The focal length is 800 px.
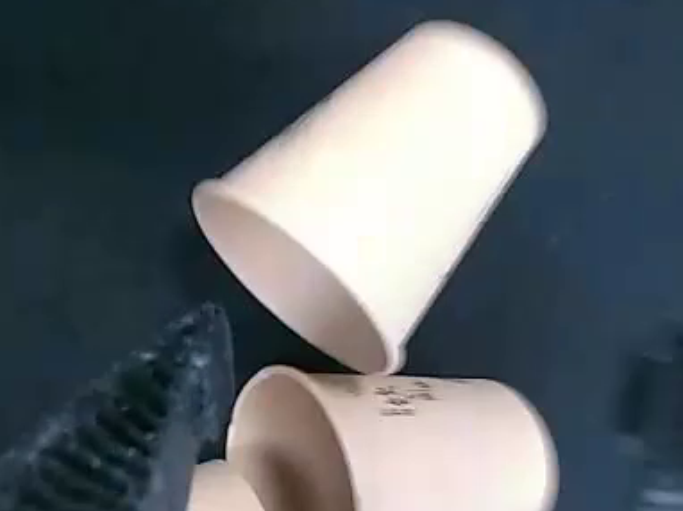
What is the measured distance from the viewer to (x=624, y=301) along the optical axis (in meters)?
0.35

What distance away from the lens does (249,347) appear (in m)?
0.28

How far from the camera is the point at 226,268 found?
27.3 cm

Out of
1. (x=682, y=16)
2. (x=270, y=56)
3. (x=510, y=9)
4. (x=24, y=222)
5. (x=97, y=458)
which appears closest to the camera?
(x=97, y=458)

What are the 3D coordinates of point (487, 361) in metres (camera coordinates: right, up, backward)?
(0.058, -0.042, -0.325)

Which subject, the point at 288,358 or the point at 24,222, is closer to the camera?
the point at 24,222

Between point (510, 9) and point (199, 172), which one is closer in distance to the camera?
point (199, 172)

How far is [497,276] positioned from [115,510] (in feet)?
0.81

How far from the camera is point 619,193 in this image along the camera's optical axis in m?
0.34

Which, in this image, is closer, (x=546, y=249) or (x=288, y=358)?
(x=288, y=358)

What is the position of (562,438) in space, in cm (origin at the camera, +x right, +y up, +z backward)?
(9.3, -7.7, -34.7)

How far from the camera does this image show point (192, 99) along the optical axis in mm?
259

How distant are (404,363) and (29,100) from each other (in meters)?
0.16

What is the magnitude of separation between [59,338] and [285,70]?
11.4 cm

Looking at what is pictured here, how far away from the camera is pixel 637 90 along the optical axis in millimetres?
337

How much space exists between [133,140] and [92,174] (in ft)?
0.06

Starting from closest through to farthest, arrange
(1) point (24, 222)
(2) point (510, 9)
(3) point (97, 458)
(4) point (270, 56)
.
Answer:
(3) point (97, 458)
(1) point (24, 222)
(4) point (270, 56)
(2) point (510, 9)

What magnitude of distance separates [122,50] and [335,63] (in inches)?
2.86

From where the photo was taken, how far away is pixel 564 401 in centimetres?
34.5

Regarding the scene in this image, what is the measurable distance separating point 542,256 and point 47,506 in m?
0.27

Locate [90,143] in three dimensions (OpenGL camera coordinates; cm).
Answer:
(-7.8, 3.5, -24.7)

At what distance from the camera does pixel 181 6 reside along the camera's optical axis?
25.3cm

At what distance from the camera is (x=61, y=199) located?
0.25m
